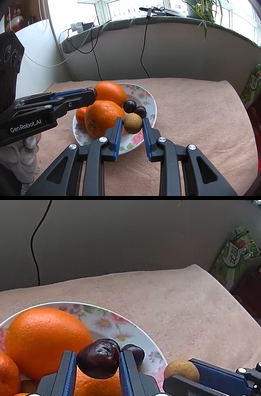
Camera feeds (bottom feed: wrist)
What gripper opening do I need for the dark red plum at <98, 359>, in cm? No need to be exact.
2 centimeters

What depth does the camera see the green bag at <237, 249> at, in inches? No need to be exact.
27 inches

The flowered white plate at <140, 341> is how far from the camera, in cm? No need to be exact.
23 centimeters

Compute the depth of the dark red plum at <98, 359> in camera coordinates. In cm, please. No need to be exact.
11 centimeters

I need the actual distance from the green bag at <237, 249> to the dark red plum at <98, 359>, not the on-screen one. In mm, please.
797 millimeters

